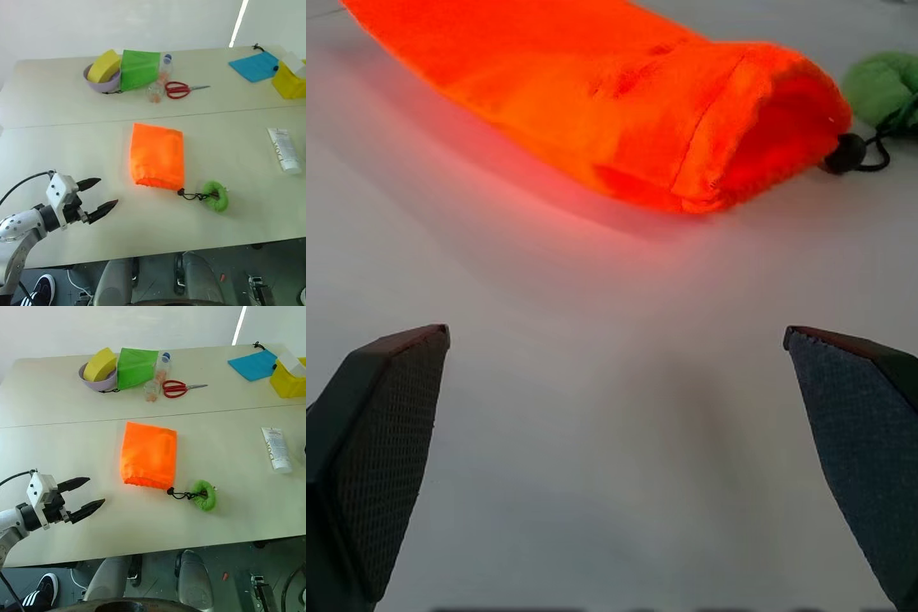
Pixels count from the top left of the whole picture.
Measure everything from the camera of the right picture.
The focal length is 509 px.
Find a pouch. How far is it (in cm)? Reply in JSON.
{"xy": [611, 89], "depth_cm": 15.7}
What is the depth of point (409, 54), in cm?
19.2
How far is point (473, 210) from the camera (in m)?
0.19
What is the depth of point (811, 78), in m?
0.17
